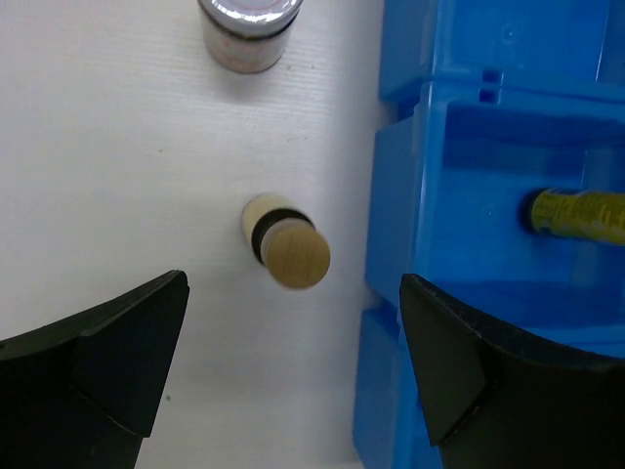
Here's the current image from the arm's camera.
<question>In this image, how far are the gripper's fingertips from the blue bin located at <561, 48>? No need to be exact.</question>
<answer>14 inches, roughly.</answer>
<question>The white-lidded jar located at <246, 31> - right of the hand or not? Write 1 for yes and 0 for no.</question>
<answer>0</answer>
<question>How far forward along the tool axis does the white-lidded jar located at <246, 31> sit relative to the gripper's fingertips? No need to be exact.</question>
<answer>Estimated 5 inches.</answer>
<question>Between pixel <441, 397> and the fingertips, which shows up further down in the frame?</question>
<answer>Pixel <441, 397> is further down in the frame.</answer>
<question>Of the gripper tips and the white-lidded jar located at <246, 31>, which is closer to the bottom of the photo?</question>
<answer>The gripper tips are closer to the bottom edge than the white-lidded jar located at <246, 31>.</answer>
